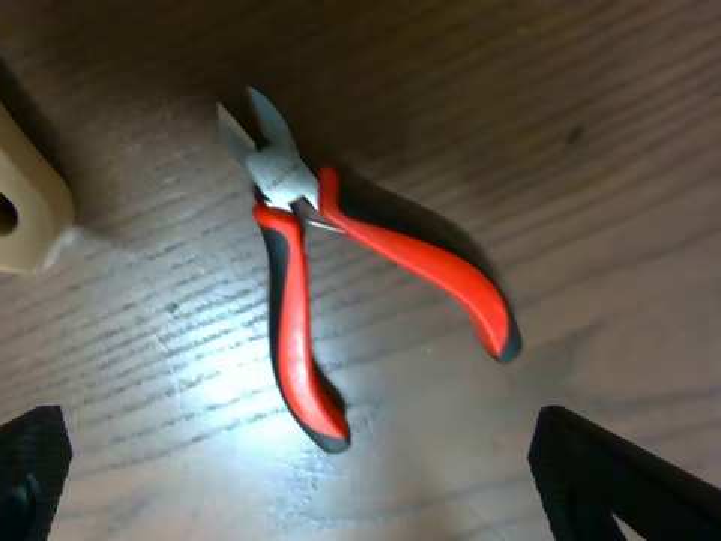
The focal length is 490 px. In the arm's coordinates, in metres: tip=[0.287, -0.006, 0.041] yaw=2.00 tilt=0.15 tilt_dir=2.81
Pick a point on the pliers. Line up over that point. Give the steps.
Pliers: pixel (289, 185)
Going straight down, the gripper lands at: (280, 342)
Error right in the picture ≈ 0.003 m
Error up in the picture ≈ 0.044 m
Picture right, in the arm's axes = (cos(yaw), sin(yaw)) = (cos(2.00), sin(2.00)) = (-0.416, 0.909)
Picture up, in the arm's axes = (-sin(yaw), cos(yaw)) = (-0.909, -0.416)
Move = error right · picture right + error up · picture up = 0.003 · (-0.416, 0.909) + 0.044 · (-0.909, -0.416) = (-0.041, -0.016) m
Goal = tip + move = (0.287, -0.006) + (-0.041, -0.016) = (0.246, -0.022) m
Distance to move = √((-0.041)² + (-0.016)²) = 0.044 m
Lined up already (within 0.02 m)? 0.044 ≥ 0.02, so no
